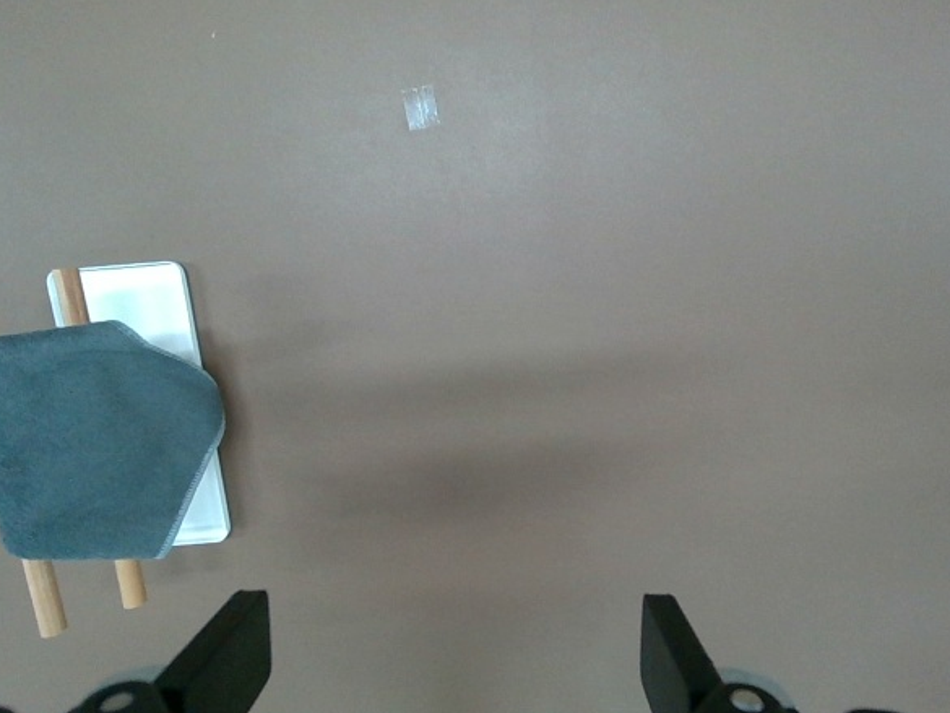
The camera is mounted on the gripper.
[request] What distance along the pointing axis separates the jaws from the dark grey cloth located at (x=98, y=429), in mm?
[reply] 254 mm
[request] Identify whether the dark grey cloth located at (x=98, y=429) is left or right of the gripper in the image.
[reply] left
